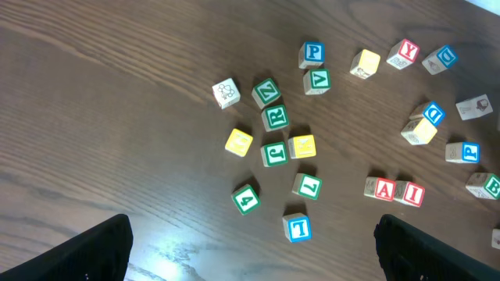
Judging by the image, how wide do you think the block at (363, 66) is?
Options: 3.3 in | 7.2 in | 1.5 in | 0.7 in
1.5 in
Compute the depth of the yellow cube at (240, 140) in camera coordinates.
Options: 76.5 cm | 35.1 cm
35.1 cm
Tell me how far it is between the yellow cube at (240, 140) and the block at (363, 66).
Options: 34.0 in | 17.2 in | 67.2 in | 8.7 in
8.7 in
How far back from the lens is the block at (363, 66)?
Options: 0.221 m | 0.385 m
0.385 m
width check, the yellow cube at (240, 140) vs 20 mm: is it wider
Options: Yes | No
Yes
